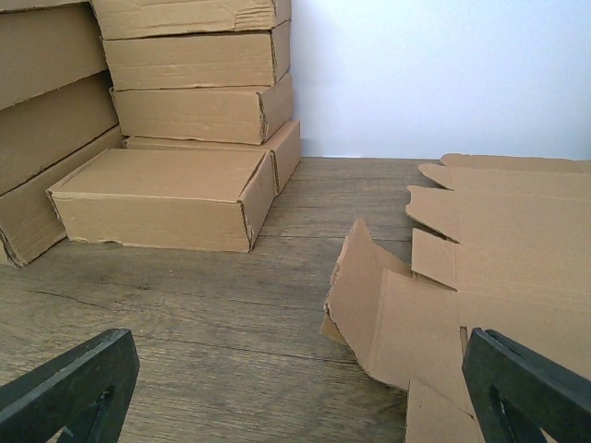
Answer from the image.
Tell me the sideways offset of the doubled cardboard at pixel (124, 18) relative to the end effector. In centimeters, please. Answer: Best guess: 17.2 centimeters left.
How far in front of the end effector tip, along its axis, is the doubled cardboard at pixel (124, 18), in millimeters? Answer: About 325 millimeters, forward only.
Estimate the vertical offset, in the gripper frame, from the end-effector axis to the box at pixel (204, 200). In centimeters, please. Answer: Move 3.6 centimeters down.
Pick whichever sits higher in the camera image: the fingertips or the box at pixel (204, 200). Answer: The box at pixel (204, 200) is higher in the camera image.
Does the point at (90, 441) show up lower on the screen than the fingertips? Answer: Yes.
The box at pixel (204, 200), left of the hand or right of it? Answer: Left for the box at pixel (204, 200).
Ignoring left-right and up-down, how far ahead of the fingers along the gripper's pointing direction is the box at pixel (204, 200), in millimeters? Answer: 196 millimeters or so.
